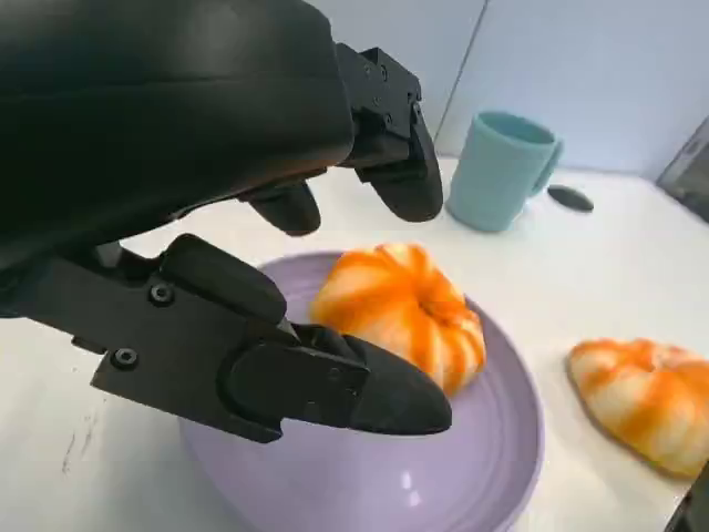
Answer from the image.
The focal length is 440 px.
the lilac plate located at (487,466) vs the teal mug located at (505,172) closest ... lilac plate
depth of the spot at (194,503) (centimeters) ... 20
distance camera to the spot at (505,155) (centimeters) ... 37
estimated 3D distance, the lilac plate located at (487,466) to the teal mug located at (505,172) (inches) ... 10
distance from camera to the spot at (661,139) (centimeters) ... 57
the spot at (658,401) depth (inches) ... 10
